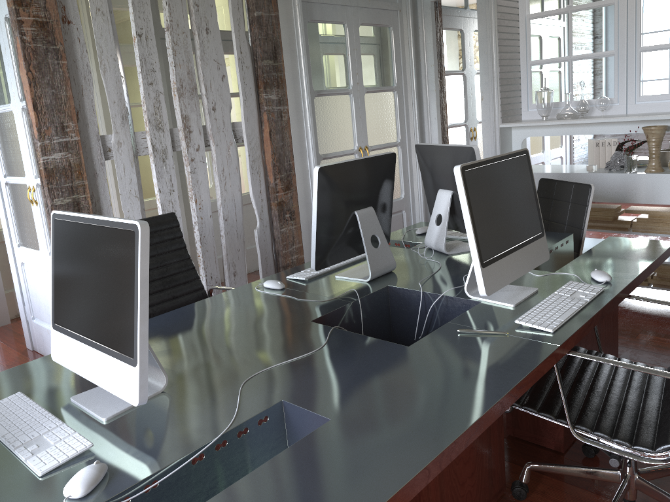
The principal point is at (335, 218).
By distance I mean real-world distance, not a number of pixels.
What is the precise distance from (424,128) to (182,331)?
3072 millimetres

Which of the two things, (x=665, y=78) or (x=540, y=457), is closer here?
(x=540, y=457)

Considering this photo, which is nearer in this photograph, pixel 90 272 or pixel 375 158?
pixel 90 272

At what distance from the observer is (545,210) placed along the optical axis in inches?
130

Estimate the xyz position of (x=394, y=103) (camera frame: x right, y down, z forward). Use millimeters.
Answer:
(444, -864, 4346)

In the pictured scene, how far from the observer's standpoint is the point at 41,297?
11.9 ft

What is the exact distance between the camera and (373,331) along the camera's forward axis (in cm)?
219

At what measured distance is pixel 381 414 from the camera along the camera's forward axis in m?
1.31

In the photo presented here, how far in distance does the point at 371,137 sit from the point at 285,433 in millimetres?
2984

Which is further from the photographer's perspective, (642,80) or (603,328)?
(642,80)

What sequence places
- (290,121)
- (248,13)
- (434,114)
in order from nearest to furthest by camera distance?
(248,13), (290,121), (434,114)

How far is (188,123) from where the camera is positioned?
3037 mm

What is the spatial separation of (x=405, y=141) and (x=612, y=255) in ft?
7.54

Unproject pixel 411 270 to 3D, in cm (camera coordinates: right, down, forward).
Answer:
(32, 22, 240)

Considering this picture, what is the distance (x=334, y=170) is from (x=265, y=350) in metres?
0.77

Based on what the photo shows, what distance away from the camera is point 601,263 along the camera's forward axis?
2.26 m

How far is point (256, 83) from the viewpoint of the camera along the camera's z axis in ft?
11.0

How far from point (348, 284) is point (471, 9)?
12.0ft

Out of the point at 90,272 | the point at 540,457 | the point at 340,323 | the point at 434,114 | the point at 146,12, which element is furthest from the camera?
the point at 434,114

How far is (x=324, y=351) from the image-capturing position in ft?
5.52

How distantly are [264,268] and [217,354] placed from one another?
1.76 meters

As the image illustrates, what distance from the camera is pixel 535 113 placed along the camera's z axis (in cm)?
427

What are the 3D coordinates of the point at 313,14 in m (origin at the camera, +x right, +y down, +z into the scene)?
(-0.13, -1.29, 3.66)
